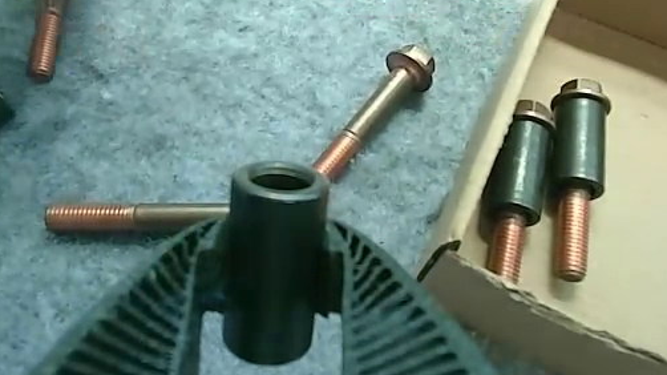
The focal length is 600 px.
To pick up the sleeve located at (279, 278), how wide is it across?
0.9 inches

